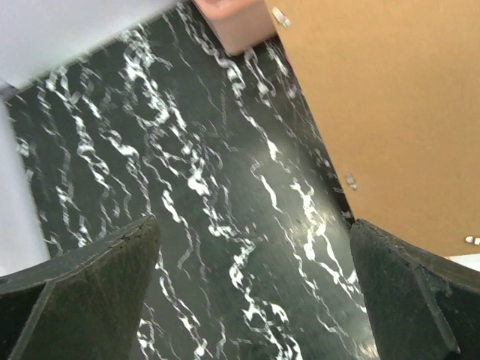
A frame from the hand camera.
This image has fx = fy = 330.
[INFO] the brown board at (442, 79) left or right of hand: right
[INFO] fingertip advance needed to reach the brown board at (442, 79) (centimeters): 17.7
